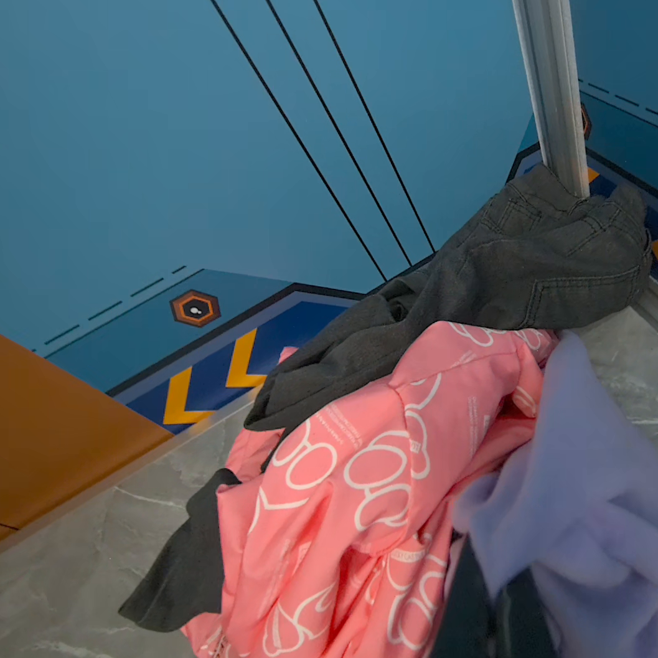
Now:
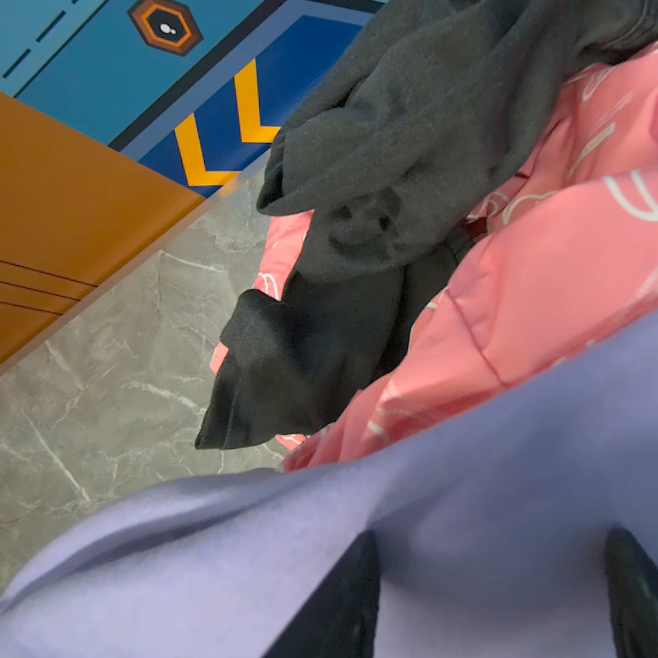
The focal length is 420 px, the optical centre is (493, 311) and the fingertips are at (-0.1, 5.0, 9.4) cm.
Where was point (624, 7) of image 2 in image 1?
[514, 314]
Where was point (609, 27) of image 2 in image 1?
[507, 324]
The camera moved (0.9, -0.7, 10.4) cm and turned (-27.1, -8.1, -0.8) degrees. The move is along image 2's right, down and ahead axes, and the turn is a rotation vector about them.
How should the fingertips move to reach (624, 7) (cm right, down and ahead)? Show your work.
Match in image 1: (514, 314)
Lens distortion: small, but non-square pixels can throw off triangulation
Depth by eye ~ 21.5 cm
Right of the camera ~ 6.8 cm
Down from the camera ~ -14.6 cm
From the fingertips = (right, down, depth) - fingertips = (6.8, -14.6, 21.5) - (-0.1, 5.0, 9.4) = (6.9, -19.6, 12.1) cm
Would the fingertips close on that exact spot? no
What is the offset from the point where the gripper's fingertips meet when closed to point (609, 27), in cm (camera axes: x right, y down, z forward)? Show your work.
Match in image 1: (507, 324)
Lens distortion: small, but non-square pixels can throw off triangulation
Depth by eye ~ 21.7 cm
Right of the camera ~ 6.1 cm
Down from the camera ~ -13.8 cm
From the fingertips = (right, down, depth) - fingertips = (6.1, -13.8, 21.7) - (-0.1, 5.0, 9.4) = (6.2, -18.8, 12.3) cm
Would the fingertips close on that exact spot? no
